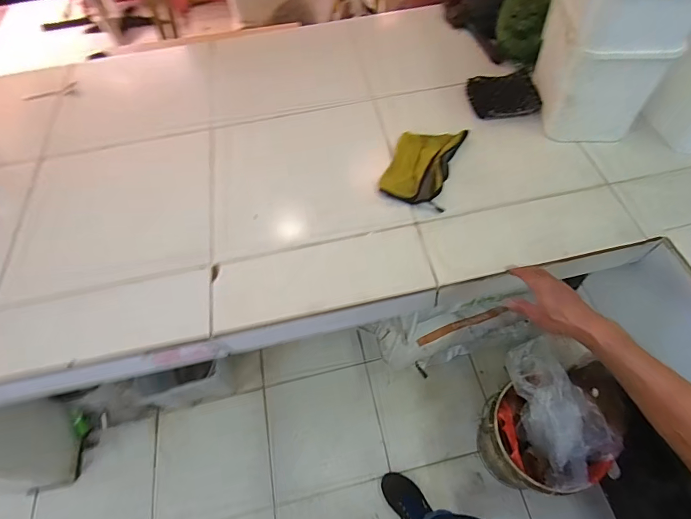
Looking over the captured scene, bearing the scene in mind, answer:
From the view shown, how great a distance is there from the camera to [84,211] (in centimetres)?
88.5

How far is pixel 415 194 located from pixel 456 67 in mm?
446

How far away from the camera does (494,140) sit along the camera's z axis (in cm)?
85.9

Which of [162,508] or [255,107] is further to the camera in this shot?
[162,508]

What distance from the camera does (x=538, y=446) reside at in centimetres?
98.9

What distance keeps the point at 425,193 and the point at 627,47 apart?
0.413m

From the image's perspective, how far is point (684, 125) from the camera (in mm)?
781

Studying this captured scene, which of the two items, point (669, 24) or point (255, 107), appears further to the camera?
point (255, 107)

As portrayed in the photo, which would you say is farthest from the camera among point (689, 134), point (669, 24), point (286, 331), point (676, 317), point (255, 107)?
point (286, 331)

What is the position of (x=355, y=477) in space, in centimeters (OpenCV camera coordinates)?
(3.8, 73.7, 132.0)

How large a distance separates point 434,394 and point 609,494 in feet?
2.047

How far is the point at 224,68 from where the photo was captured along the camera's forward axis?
1133 millimetres

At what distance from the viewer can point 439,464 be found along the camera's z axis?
131.6 cm

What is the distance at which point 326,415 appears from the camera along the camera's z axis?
4.726ft

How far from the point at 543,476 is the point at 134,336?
1.024 m

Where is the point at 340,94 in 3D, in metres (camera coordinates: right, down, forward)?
(-0.009, -0.420, 1.018)

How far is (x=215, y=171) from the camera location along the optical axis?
2.930ft

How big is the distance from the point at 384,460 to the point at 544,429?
59.5 centimetres

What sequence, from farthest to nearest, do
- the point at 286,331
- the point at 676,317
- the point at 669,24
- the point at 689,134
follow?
1. the point at 286,331
2. the point at 689,134
3. the point at 676,317
4. the point at 669,24

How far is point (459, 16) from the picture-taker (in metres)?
1.112

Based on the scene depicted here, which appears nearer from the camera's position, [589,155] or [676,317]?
[676,317]

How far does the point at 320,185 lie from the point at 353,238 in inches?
5.37

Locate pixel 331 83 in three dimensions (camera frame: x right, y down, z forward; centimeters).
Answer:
(-3.4, -46.4, 105.3)
